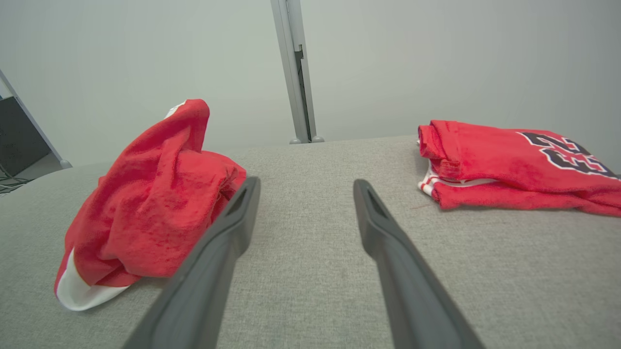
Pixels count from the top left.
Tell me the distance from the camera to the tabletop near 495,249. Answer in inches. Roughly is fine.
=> 8
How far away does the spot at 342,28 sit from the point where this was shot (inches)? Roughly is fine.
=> 22
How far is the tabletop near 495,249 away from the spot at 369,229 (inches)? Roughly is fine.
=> 7
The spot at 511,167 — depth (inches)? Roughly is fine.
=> 9
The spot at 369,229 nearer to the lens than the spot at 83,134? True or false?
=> true
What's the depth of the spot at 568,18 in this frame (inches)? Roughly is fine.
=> 19
